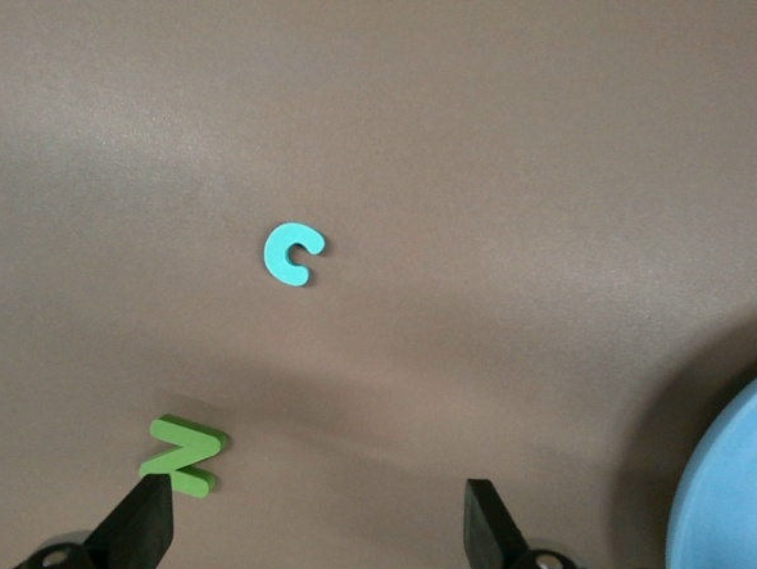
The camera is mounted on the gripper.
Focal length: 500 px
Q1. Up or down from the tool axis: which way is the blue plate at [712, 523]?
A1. down

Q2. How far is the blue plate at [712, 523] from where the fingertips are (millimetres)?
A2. roughly 174 millimetres

